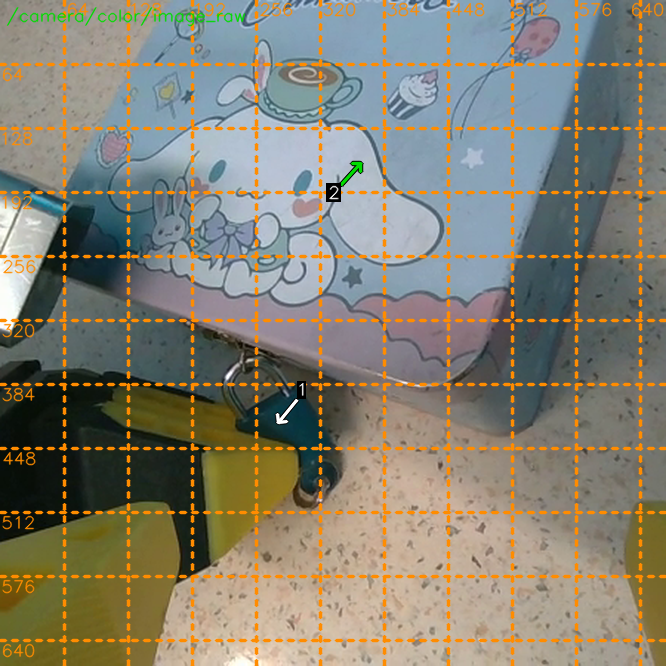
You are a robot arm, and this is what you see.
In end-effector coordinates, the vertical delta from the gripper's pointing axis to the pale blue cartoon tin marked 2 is 1.6 inches up.
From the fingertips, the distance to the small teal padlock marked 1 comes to 4.3 inches.
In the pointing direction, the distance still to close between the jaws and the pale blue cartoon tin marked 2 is 3.5 inches.
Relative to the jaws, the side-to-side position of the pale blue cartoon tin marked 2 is 0.4 inches to the left.
